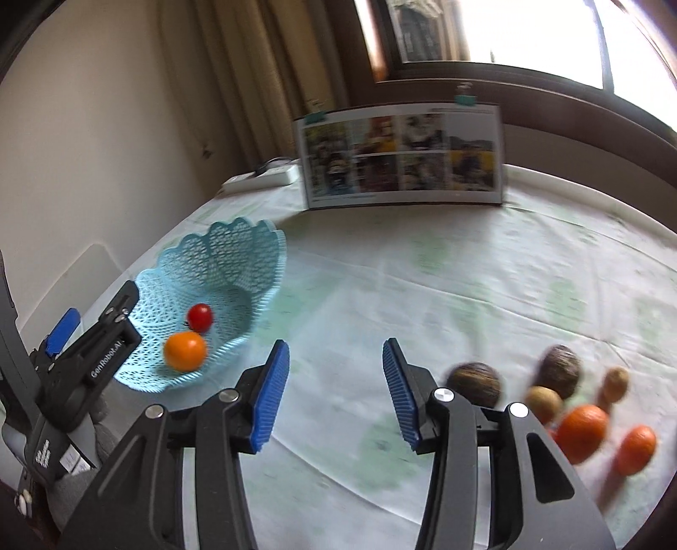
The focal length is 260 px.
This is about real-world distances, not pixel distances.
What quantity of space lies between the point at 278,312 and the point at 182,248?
0.539ft

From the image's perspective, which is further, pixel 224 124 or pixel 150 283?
pixel 224 124

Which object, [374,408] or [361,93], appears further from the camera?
[361,93]

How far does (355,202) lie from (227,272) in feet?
0.654

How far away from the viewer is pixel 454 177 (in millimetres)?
304

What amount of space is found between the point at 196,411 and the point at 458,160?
366mm

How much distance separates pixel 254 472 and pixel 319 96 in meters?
0.846

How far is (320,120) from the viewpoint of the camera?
0.320m

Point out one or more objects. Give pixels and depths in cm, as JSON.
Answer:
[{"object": "blue lattice basket", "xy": [237, 250], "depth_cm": 29.0}, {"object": "orange fruit", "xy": [184, 350], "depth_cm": 18.7}, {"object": "red tomato", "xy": [199, 317], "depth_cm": 22.1}, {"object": "photo calendar", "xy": [402, 157], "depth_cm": 31.3}]

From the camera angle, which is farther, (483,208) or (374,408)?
(483,208)

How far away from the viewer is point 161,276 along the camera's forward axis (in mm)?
275

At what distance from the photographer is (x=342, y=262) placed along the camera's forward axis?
0.912 ft

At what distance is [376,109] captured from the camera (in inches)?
11.52

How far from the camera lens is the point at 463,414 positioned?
0.063 m

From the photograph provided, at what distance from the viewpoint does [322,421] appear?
0.519ft

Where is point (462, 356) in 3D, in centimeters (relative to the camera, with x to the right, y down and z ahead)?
(9.4, 5.6, 17.0)

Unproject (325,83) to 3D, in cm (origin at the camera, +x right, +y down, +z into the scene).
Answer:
(-3.2, -59.3, 62.4)

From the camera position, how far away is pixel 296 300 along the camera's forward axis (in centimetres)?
25.0
